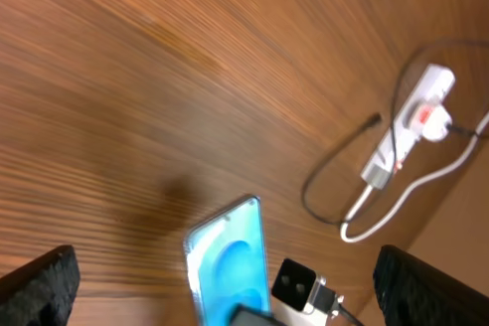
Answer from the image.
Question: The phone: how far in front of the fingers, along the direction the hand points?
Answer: Around 9.9 cm.

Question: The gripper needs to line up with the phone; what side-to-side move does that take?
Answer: Left 0.2 cm.

